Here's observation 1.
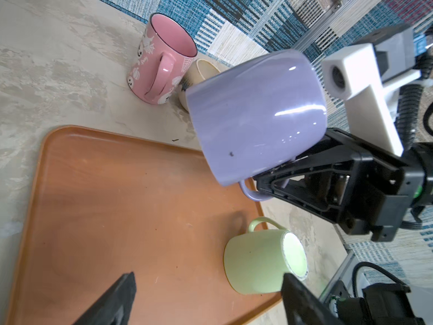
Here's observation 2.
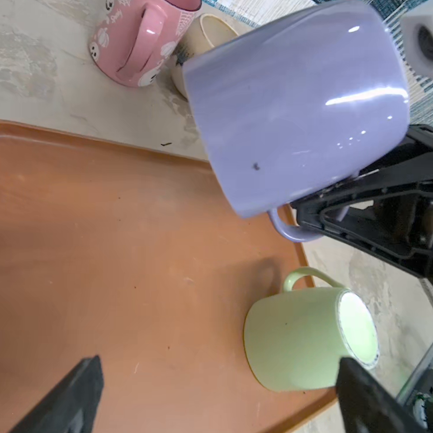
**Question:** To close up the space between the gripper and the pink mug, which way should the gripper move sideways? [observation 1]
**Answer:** Left

